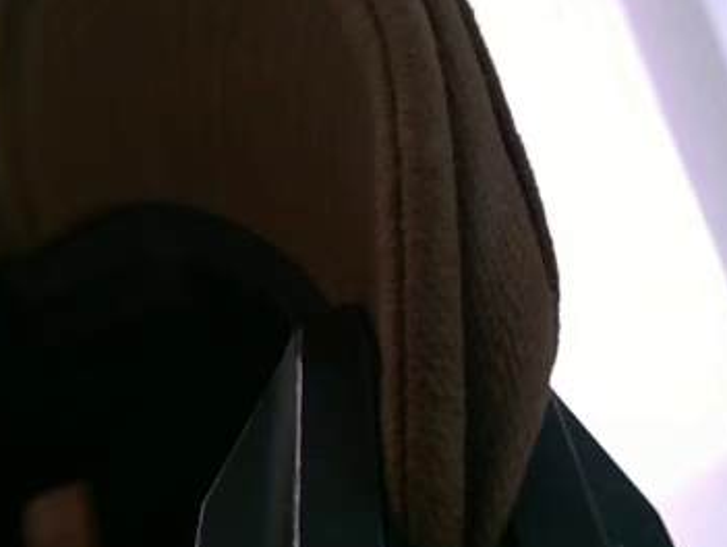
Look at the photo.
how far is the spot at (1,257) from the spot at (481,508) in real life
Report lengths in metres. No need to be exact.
0.11
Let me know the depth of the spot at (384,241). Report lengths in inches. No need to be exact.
3
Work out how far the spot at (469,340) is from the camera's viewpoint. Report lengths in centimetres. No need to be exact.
7
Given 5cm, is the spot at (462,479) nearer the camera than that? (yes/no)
No
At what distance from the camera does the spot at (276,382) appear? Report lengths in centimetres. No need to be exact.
7
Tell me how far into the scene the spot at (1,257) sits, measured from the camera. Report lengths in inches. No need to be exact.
6
